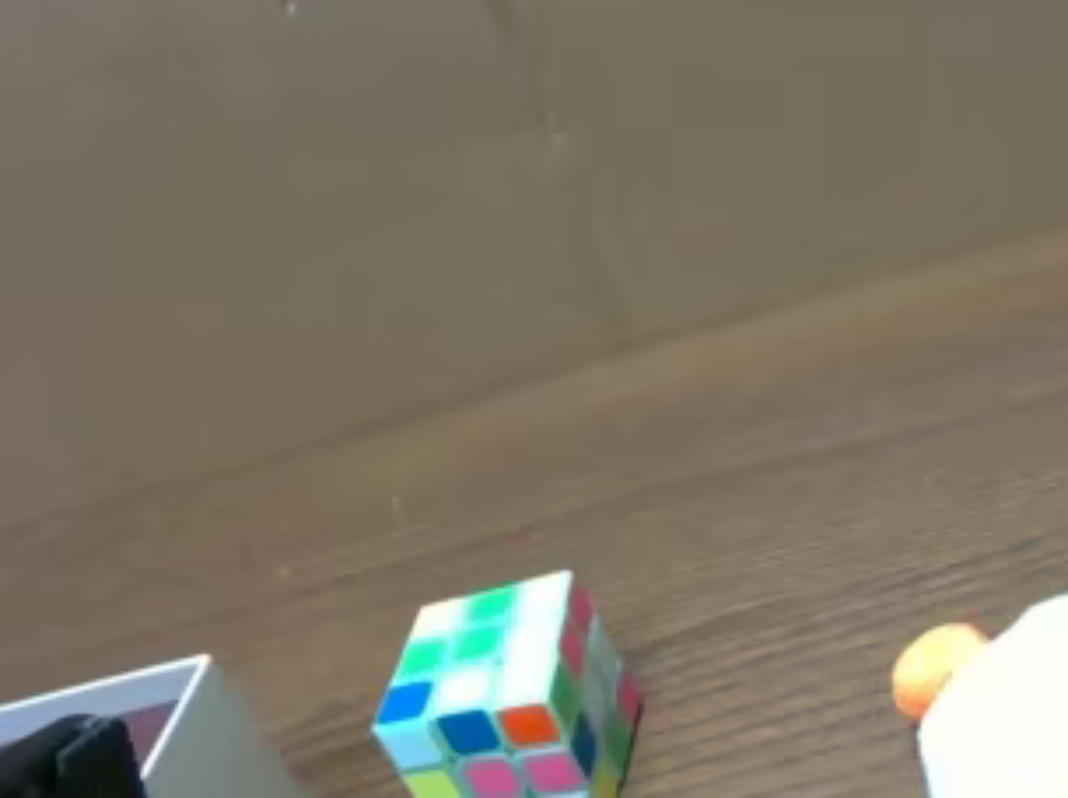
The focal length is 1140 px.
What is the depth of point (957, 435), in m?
0.463
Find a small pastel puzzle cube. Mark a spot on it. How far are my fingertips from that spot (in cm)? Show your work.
Where the fingertips would meet: pixel (659, 783), depth ≈ 9.5 cm
Small pastel puzzle cube: pixel (512, 698), depth ≈ 32.1 cm
Ahead = object depth − fingertip depth = 32.1 − 9.5 = 22.6 cm
Right of the fingertips ≈ -4.2 cm
Down from the fingertips ≈ 5.9 cm
Distance = √(ahead² + right² + down²) = √(22.6² + (-4.2)² + 5.9²) = 23.7 cm
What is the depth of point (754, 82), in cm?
57.6
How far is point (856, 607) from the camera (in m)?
0.392
